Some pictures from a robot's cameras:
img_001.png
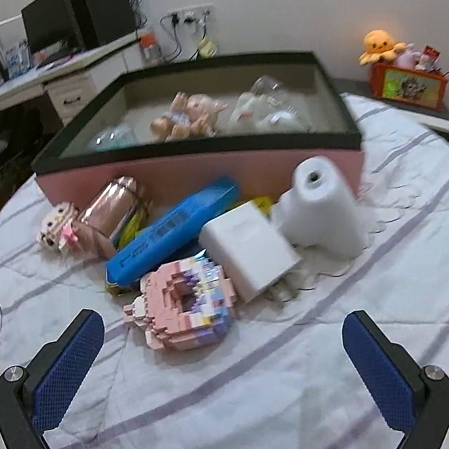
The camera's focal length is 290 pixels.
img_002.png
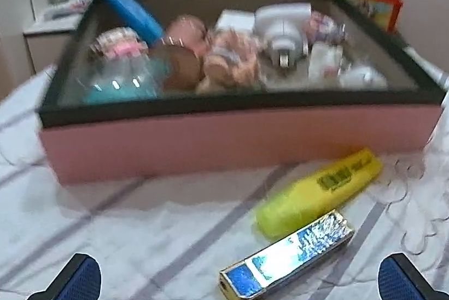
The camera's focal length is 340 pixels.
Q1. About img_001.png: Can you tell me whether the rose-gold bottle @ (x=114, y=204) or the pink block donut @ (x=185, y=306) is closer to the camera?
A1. The pink block donut is closer to the camera.

